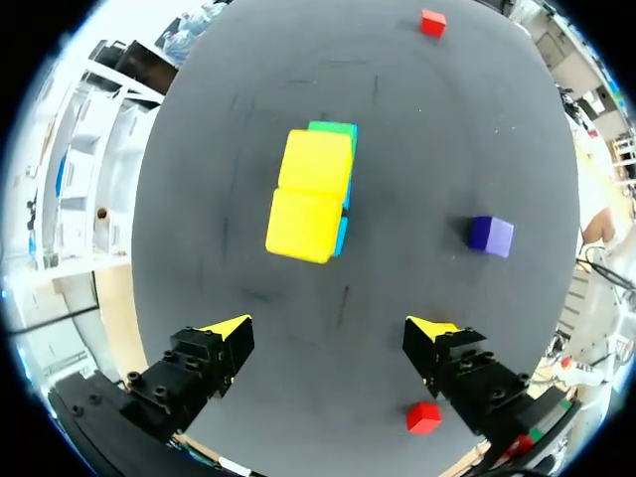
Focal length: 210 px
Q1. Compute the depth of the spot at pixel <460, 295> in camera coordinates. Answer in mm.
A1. 166 millimeters

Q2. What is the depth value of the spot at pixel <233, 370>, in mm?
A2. 73 millimeters

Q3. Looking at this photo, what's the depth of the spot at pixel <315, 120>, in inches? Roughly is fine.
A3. 7 inches

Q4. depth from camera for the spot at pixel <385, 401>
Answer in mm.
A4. 183 millimeters

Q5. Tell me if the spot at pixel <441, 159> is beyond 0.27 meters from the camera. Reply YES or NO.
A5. NO

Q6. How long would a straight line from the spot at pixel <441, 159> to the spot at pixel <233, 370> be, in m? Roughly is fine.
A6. 0.22 meters

